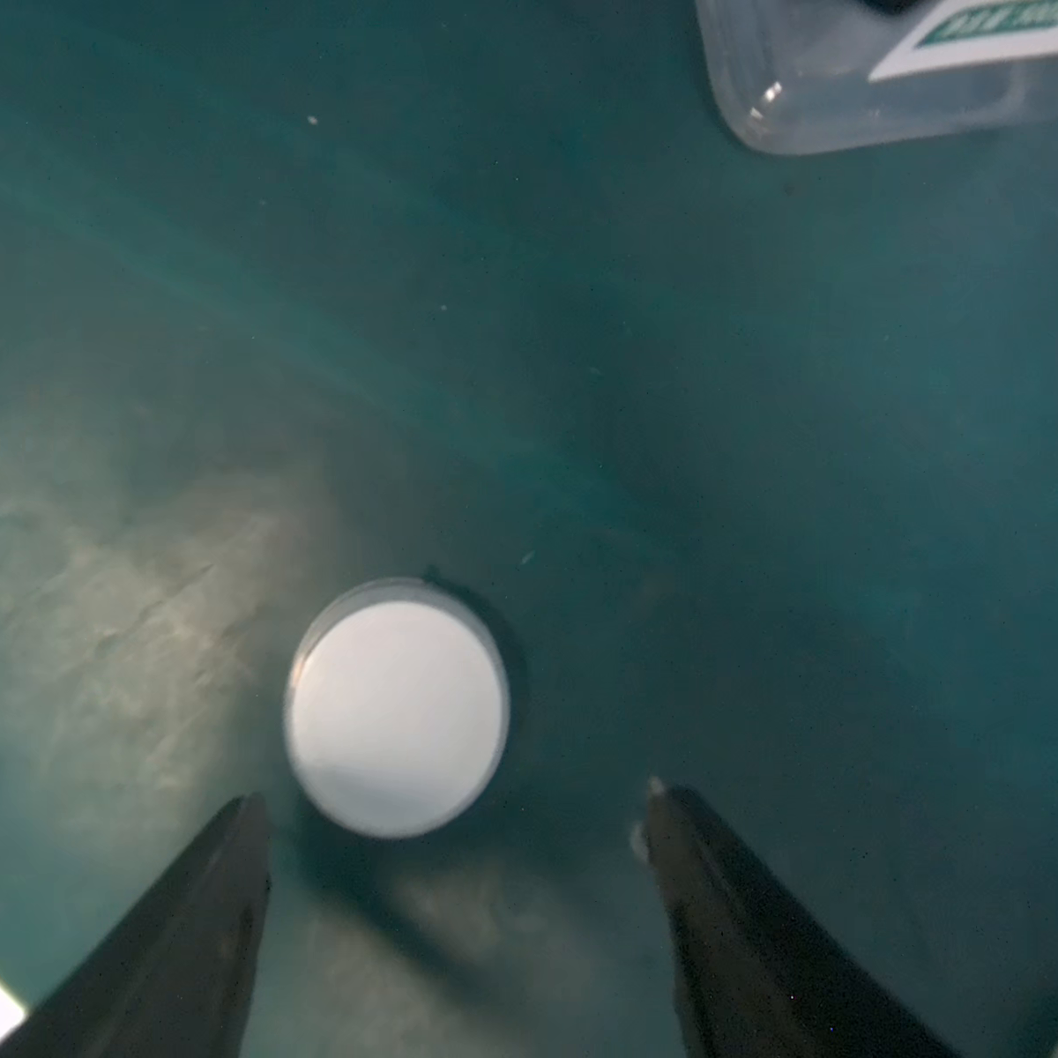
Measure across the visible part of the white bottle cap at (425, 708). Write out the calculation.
Real size: about 4.1 cm
Opposite edges: (283, 708), (510, 708)
Size in pixels = 510 - 283 = 227 px
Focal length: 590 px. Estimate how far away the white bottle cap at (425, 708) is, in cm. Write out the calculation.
Depth = focal length * real size / size in pixels = 590 * 4.1 / 227 = 10.7 cm
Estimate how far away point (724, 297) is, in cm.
12.8
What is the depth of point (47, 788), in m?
0.109
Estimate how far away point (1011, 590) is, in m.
0.130
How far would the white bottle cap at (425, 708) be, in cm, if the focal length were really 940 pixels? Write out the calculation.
Depth = focal length * real size / size in pixels = 940 * 4.1 / 227 = 17.0 cm
